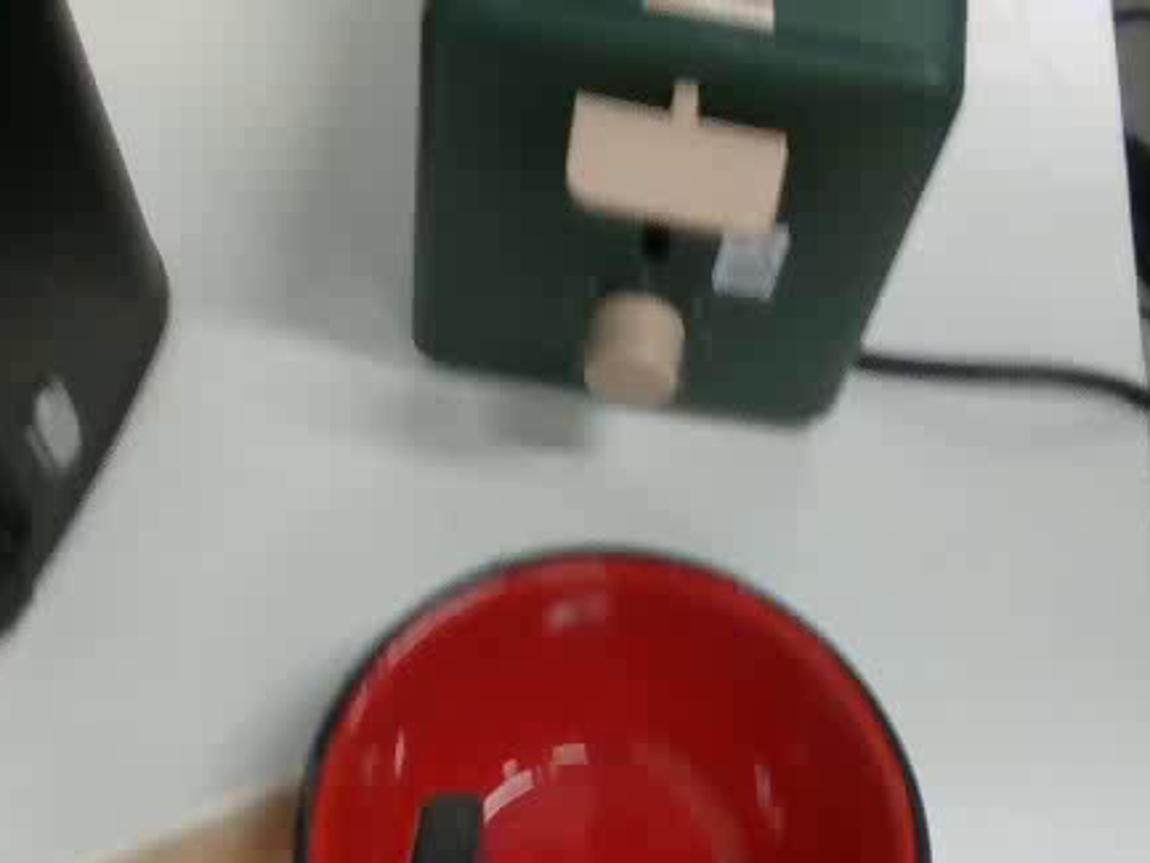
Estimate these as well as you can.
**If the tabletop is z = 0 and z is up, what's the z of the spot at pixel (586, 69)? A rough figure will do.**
Roughly 15 centimetres

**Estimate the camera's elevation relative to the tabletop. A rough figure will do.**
Roughly 44 centimetres

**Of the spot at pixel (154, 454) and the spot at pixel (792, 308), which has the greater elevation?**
The spot at pixel (792, 308)

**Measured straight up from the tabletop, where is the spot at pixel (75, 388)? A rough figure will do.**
Roughly 4 centimetres

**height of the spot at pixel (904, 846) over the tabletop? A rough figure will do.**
Roughly 5 centimetres

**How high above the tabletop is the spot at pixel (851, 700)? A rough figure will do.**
Roughly 5 centimetres

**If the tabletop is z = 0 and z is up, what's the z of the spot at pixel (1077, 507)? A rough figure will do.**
Roughly 0 centimetres

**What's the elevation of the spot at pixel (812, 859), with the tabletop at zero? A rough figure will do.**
Roughly 3 centimetres

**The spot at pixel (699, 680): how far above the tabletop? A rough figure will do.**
Roughly 3 centimetres

